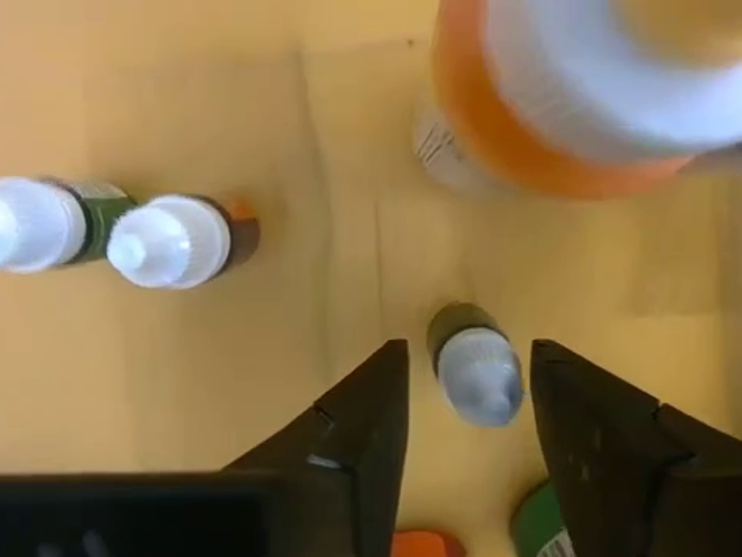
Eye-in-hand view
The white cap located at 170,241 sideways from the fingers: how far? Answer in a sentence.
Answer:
To be in line with the white cap located at 170,241, the fingertips should slide 5.5 cm left.
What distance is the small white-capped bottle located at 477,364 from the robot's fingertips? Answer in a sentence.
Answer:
The gap between the jaw tips and the small white-capped bottle located at 477,364 is about 1.2 cm.
